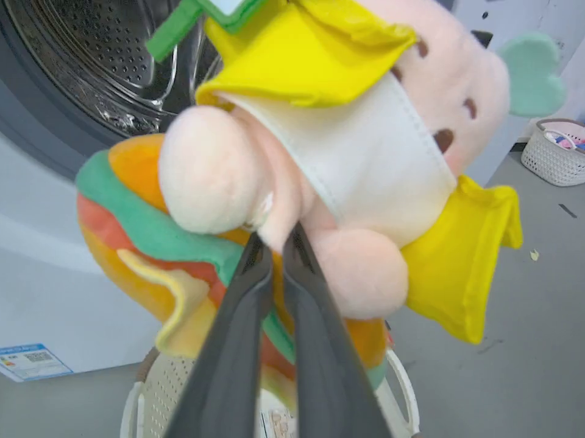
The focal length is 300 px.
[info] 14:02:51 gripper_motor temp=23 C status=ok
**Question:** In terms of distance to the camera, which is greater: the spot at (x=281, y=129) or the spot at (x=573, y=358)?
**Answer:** The spot at (x=573, y=358) sits farther back.

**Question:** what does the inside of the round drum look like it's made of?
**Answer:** it looks like shiny metal with small holes in it.

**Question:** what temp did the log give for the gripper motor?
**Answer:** the log gives the gripper motor temp as 23 C.

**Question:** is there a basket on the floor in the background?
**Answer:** yes, there's a light-colored basket on the floor off to the right.

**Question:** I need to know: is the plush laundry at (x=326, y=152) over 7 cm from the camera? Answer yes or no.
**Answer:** Yes.

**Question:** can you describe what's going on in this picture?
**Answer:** a gripper is holding a colorful stuffed toy with yellow, pink, orange and teal parts in front of an open washer or dryer drum. a white basket sits underneath it, and another basket is on the gray floor in the background.

